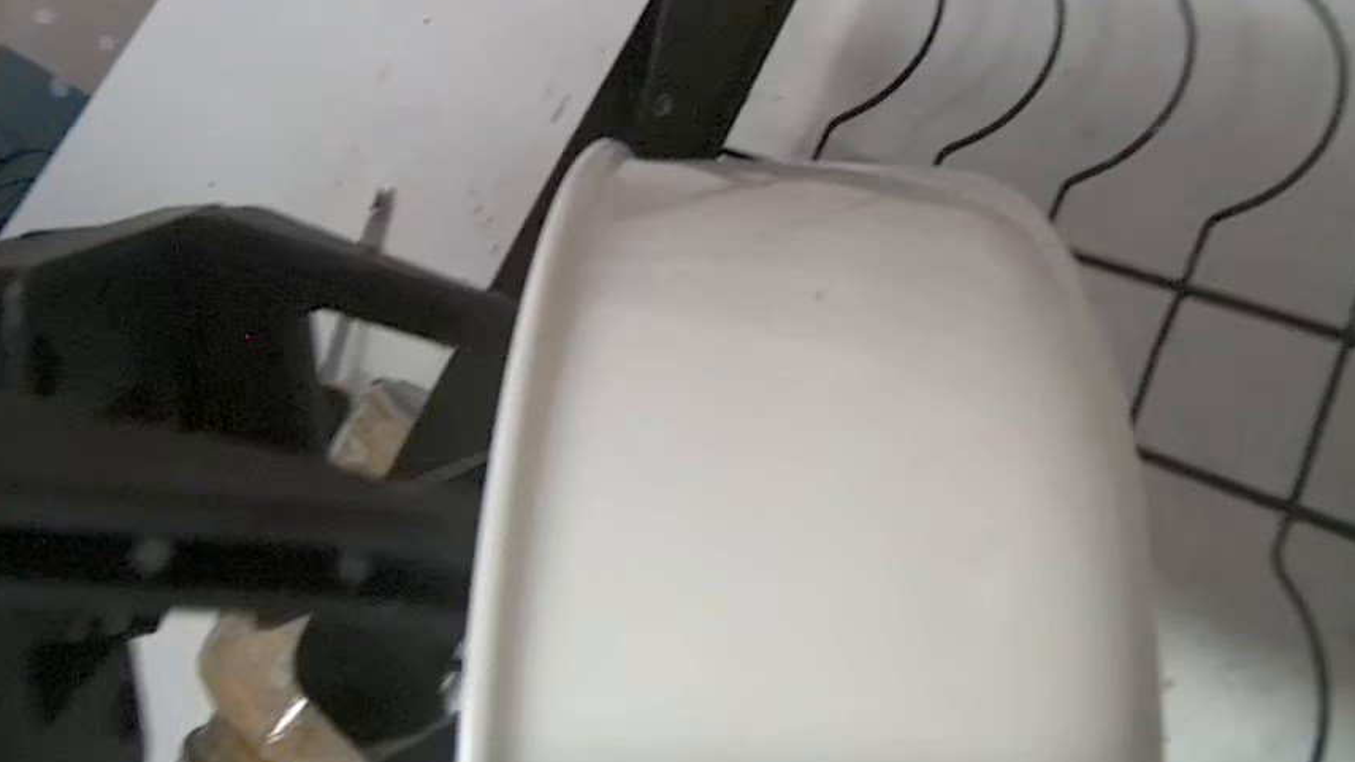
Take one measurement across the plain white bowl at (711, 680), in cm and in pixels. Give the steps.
True span: about 4.9 cm
Edges: (465, 680), (1156, 680)
Apparent span = 1156 - 465 = 691 px
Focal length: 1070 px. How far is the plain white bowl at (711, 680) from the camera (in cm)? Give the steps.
Distance = focal length * true span / apparent span = 1070 * 4.9 / 691 = 7.6 cm
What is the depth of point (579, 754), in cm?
7.1
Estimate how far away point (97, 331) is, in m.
0.143
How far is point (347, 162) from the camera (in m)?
0.424
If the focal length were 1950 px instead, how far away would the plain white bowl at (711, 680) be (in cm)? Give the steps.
Distance = focal length * true span / apparent span = 1950 * 4.9 / 691 = 13.8 cm
